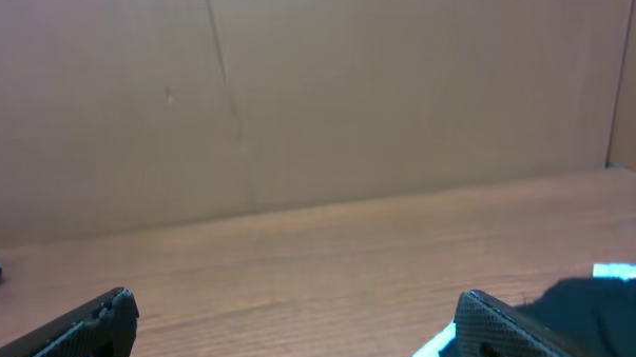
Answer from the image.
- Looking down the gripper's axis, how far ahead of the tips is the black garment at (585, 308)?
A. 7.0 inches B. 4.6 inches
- A.
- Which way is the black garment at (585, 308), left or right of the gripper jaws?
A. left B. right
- B.
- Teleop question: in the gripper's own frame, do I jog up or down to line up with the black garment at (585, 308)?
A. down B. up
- A.
